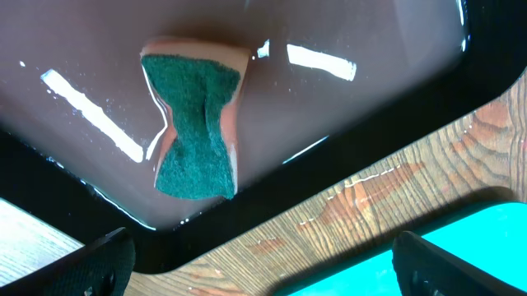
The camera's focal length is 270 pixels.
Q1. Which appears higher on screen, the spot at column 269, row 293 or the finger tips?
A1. The finger tips are higher in the photo.

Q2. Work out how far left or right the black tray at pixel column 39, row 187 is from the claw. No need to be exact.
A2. Relative to the jaws, the side-to-side position of the black tray at pixel column 39, row 187 is 5 in to the left.

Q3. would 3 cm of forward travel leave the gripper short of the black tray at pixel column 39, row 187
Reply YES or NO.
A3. YES.

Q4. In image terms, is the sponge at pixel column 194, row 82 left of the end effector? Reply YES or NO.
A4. YES.

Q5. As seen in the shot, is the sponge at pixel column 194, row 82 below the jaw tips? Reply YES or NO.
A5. NO.

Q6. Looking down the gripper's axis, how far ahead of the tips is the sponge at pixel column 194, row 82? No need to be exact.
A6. To be level with the sponge at pixel column 194, row 82, the gripper must still advance 2 in.

